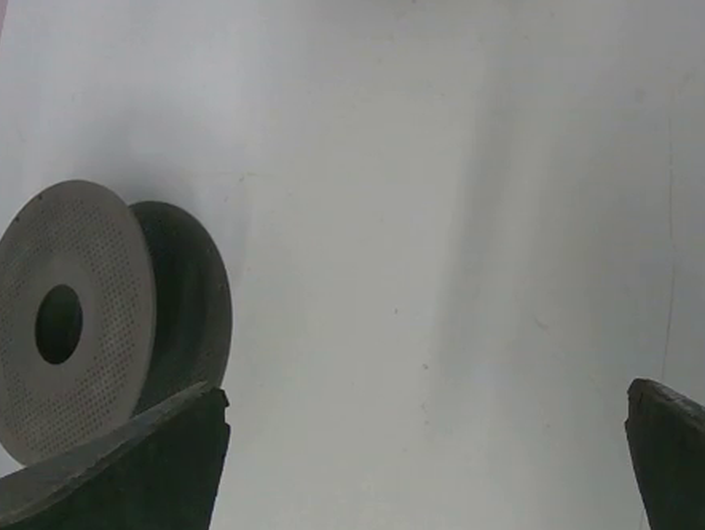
From the lens, the spool at (106, 289) is about 44.0 cm away.
In this image, the spool at (106, 289) sits on the gripper's left.
